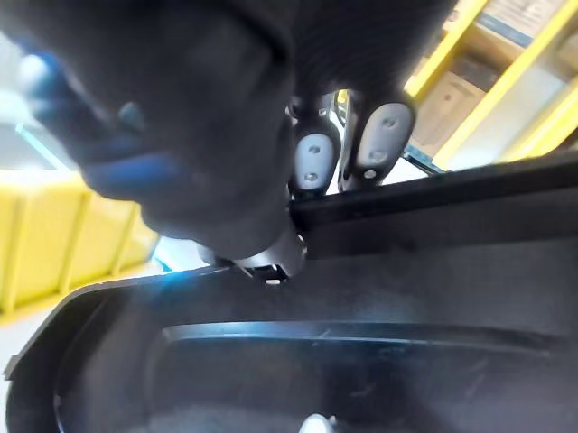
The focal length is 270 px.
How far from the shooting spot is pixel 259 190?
71 millimetres

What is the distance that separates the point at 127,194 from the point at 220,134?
0.089 ft

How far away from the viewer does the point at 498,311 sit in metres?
0.15

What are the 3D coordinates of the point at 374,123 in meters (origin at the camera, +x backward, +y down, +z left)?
(-0.079, -0.030, -0.027)

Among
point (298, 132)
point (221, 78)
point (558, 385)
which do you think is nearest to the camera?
point (221, 78)

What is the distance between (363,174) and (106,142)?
0.388ft

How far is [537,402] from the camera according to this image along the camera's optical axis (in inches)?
5.29

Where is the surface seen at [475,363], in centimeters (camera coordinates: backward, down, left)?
(-16.9, 8.4, -12.0)

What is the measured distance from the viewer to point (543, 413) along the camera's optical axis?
0.13 metres

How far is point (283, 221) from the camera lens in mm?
88

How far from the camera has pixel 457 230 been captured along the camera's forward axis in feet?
0.55

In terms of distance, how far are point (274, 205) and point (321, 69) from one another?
3.5cm

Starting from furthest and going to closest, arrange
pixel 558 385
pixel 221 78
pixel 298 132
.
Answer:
pixel 558 385 → pixel 298 132 → pixel 221 78

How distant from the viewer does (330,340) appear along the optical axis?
0.18 m

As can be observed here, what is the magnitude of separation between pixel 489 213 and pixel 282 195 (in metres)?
0.15

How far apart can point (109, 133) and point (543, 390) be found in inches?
8.49

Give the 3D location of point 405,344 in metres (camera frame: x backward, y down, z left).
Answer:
(-0.169, 0.073, -0.077)

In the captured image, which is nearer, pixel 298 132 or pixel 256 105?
pixel 256 105

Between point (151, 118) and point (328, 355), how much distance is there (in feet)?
0.59

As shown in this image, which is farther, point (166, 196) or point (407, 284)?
point (407, 284)

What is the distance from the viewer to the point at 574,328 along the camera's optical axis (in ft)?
0.41

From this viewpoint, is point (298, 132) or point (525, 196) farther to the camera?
point (525, 196)

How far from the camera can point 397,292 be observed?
176 millimetres
